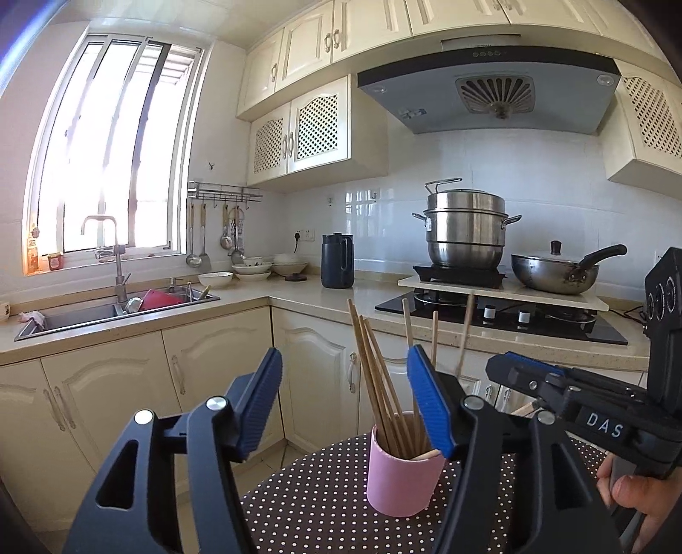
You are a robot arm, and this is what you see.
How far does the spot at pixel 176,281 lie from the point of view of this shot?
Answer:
108.1 centimeters
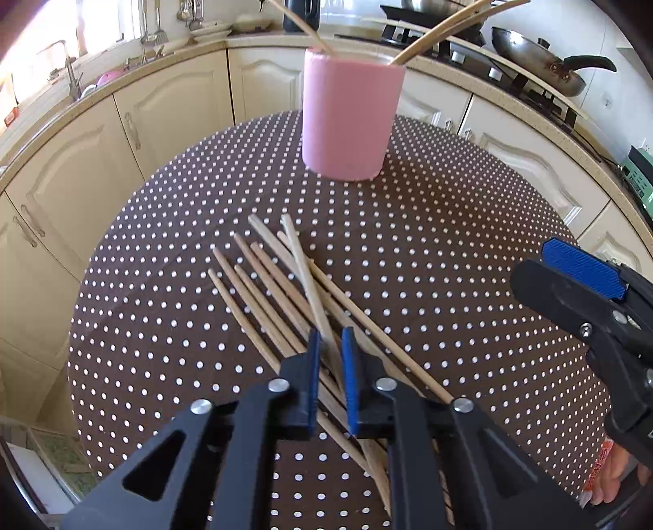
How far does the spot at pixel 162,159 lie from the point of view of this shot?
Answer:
67.8 centimeters
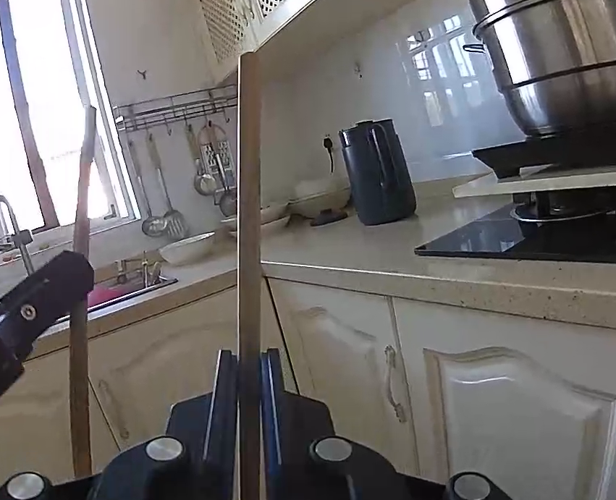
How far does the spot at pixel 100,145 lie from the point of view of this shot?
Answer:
141.1 centimeters
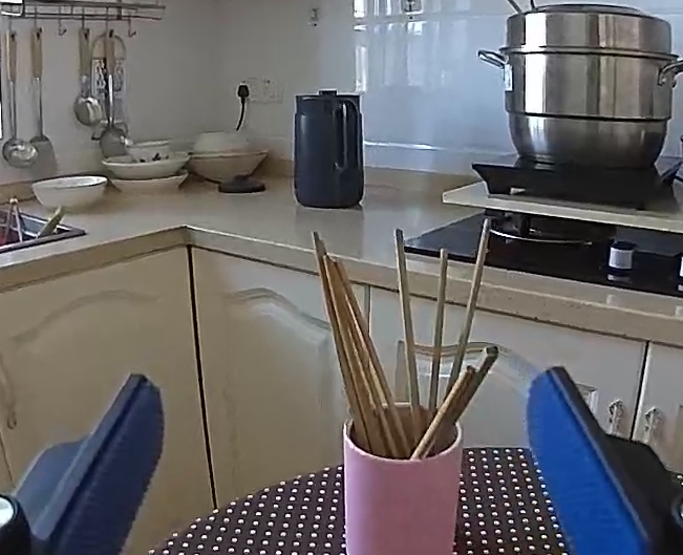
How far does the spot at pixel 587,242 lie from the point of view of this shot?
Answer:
95.1 centimeters
